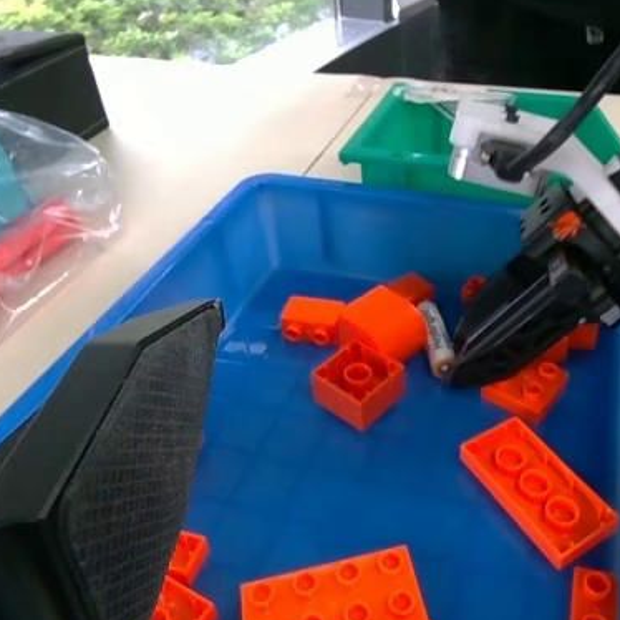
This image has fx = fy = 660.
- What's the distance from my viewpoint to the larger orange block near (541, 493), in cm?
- 23.9 cm
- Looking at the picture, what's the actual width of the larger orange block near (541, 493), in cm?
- 2.9 cm
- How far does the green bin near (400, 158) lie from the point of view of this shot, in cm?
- 36.8 cm
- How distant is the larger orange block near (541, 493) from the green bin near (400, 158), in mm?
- 201 mm
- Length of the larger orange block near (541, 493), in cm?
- 5.9 cm
